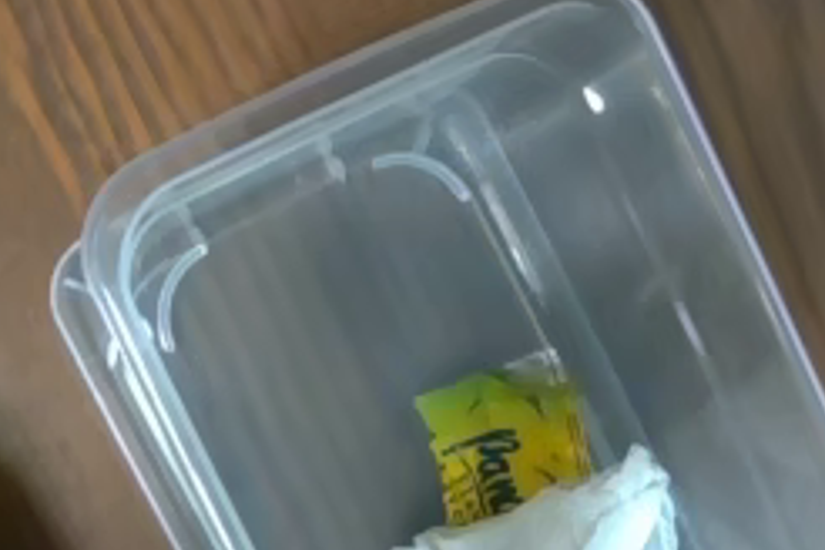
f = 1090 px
[INFO] the snack wrapper at 501,441 width: 4 centimetres
[INFO] the snack wrapper at 501,441 range from camera: 31 centimetres
